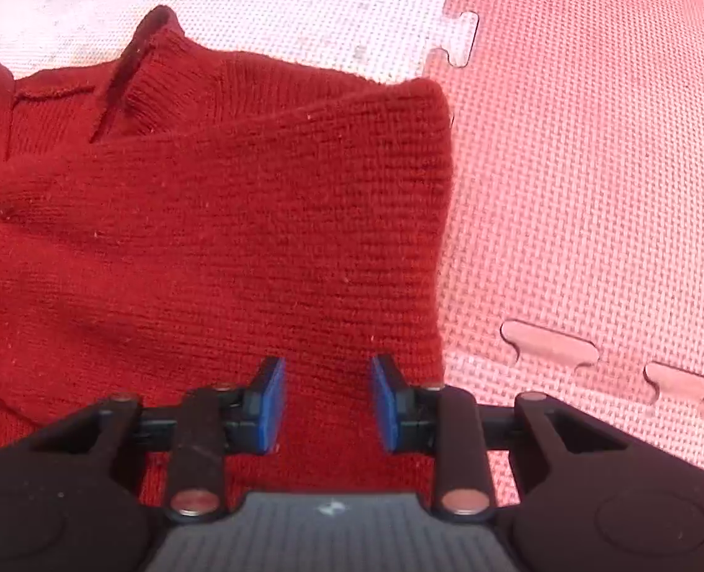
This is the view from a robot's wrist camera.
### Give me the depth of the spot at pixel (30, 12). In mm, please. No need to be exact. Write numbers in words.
Two hundred ninety millimetres.

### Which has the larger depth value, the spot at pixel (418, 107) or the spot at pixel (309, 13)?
The spot at pixel (309, 13).

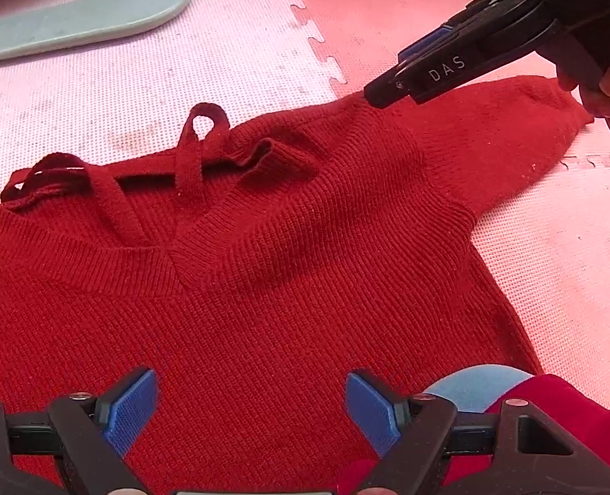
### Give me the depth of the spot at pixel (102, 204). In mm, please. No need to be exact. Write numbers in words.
Three hundred forty-three millimetres.

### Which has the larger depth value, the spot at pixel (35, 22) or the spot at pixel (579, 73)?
The spot at pixel (35, 22).

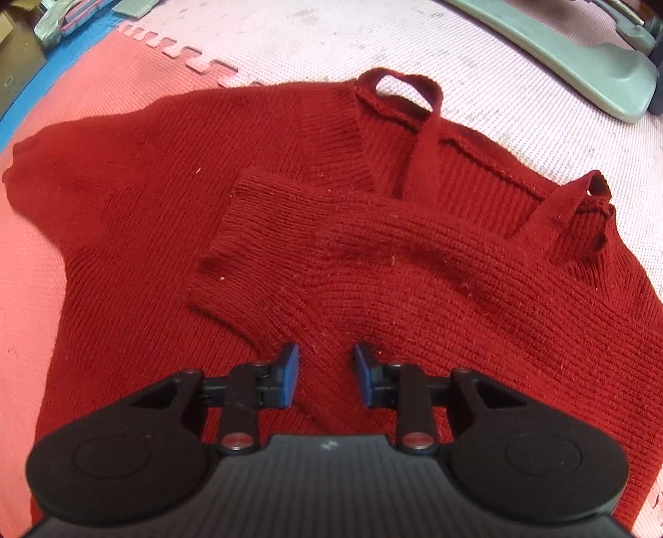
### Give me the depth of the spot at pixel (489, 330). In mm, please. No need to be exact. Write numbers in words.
One hundred fifty-nine millimetres.

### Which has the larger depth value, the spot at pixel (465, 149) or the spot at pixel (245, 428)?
The spot at pixel (465, 149).

